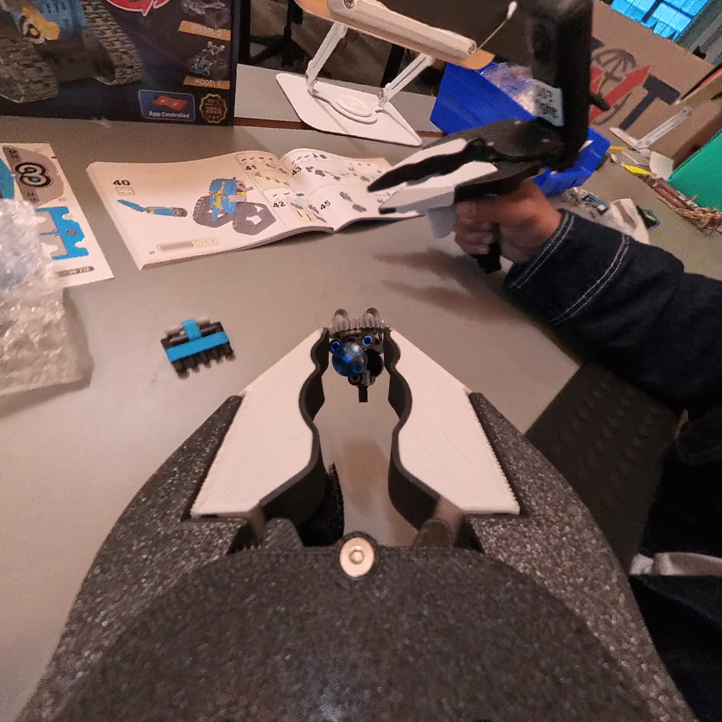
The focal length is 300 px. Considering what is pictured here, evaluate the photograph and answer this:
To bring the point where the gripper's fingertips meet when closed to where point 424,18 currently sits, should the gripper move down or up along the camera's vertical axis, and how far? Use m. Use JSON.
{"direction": "up", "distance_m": 0.411}

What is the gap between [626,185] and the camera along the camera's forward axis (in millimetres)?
877

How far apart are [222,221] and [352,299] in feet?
0.46

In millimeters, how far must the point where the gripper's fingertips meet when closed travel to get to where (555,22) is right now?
251

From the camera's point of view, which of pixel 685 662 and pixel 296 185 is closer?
pixel 685 662

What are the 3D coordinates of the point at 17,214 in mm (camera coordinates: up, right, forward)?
(90, -210, 185)

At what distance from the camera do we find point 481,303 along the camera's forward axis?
0.35 m

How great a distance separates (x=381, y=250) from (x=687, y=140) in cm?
248.6

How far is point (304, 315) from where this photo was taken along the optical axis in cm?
26.3

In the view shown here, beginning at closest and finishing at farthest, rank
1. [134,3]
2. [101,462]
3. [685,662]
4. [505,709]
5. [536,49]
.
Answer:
[505,709] < [101,462] < [685,662] < [536,49] < [134,3]

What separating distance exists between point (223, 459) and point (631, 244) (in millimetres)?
404

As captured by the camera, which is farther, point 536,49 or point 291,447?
point 536,49

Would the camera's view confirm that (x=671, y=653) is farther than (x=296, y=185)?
No

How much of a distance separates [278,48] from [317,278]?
2.52 meters

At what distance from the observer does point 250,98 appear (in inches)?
16.85

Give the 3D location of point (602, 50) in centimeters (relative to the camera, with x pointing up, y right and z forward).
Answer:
(156.4, 121.4, 152.4)

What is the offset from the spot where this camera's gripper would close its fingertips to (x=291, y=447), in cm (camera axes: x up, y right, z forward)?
(-3.6, -1.8, -7.7)

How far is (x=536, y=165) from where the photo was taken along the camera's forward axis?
9.85 inches

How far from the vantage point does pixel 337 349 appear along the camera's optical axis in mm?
138

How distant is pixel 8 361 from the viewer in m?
0.16

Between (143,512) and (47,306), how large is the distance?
0.18m

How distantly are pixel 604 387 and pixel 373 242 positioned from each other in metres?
0.29

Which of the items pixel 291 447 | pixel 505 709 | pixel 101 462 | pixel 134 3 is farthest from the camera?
pixel 134 3

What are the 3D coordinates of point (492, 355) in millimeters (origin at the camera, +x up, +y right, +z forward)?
(5, 135, 313)

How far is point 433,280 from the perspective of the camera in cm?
34.7

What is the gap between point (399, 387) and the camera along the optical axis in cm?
10.4

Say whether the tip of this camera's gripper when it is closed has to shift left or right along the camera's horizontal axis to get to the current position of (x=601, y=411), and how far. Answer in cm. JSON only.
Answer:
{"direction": "right", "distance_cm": 22.8}
